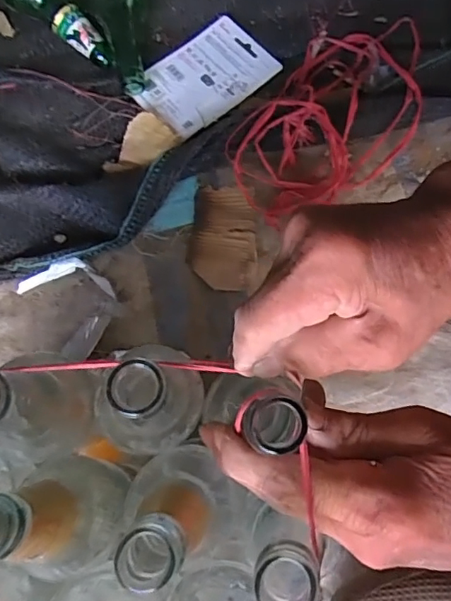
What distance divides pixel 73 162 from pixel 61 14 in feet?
0.580

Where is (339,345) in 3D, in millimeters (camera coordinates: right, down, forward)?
(53, 20, 227)

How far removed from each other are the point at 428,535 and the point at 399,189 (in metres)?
0.402

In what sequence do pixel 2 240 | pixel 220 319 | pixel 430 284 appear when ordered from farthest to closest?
pixel 2 240, pixel 220 319, pixel 430 284

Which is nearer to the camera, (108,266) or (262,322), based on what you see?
(262,322)

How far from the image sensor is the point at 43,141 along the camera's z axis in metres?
0.579

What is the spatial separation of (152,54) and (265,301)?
1.688ft

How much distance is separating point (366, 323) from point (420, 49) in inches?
19.35

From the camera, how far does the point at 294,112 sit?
514 millimetres

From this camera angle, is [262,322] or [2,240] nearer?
[262,322]

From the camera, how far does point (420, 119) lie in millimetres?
545

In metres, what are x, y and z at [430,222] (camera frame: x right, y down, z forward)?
(0.095, -0.036, 0.221)

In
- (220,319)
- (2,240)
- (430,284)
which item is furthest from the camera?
(2,240)

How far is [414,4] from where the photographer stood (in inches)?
23.23

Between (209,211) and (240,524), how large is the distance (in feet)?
1.052

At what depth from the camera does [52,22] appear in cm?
59.5

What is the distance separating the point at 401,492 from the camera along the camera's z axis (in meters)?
0.214

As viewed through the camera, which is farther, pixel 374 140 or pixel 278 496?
pixel 374 140

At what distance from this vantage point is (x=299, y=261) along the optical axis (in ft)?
0.695

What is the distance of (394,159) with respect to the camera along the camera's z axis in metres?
0.533

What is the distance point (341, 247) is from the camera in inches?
8.04

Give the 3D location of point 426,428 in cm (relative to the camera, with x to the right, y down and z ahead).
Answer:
(9.6, 6.1, 23.3)
